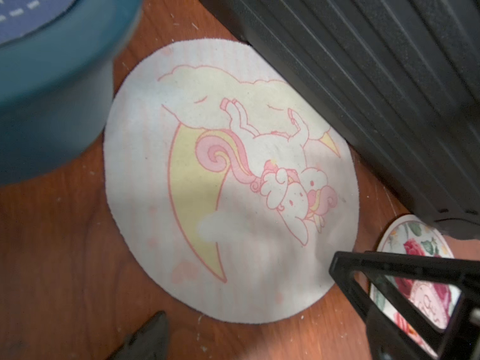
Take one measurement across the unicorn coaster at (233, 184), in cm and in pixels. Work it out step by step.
Physical size ≈ 17.1 cm
Edge pixels: (121, 84), (329, 289)
Size in pixels = √((329 − 121)² + (289 − 84)²) = 292 px
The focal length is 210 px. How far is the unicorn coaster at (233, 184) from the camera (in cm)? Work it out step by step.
Distance = focal length × physical size ÷ size in pixels = 210 × 17.1 ÷ 292 = 12.3 cm
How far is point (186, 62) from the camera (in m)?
0.13
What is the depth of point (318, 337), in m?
0.14
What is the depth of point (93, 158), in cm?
9.7
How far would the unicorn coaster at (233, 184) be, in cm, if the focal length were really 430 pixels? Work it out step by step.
Distance = focal length × physical size ÷ size in pixels = 430 × 17.1 ÷ 292 = 25.2 cm
